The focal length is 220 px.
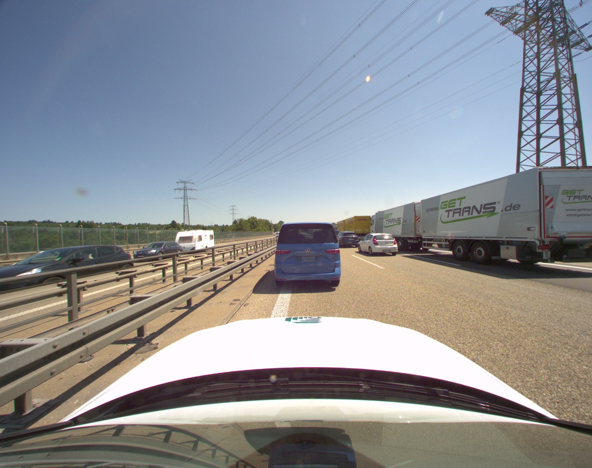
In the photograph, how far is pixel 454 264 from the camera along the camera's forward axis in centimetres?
1005

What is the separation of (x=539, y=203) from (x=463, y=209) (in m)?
3.53

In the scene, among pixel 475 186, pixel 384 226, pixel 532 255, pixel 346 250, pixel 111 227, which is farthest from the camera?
pixel 111 227

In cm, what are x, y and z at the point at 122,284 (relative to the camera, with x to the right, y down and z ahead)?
(-618, 178, 770)

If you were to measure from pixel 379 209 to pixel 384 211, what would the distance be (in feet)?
4.66

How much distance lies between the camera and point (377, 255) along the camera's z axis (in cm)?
1478

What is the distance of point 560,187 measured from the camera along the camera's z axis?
7.51 m

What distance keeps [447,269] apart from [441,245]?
6.55m

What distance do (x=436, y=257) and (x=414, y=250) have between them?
16.7 feet

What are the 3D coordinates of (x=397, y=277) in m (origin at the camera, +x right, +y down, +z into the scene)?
(3.27, 1.48, 7.47)

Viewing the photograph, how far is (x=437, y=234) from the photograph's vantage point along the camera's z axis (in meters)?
13.2

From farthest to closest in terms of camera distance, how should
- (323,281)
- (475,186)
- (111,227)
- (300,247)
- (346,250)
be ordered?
(111,227)
(346,250)
(475,186)
(323,281)
(300,247)

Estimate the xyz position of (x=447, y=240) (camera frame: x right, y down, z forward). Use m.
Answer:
(8.41, 0.42, 12.61)

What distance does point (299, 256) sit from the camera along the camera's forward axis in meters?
6.03

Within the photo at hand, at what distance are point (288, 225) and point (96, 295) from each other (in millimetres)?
5732

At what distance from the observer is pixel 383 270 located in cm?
879

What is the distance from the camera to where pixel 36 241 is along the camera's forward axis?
20000mm

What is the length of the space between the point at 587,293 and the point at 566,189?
4297 mm

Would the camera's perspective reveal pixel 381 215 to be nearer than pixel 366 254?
No

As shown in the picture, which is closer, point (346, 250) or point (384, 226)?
point (346, 250)

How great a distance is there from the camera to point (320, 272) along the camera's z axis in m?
5.90

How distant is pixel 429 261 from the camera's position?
37.4 ft

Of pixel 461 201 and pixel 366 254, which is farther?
pixel 366 254
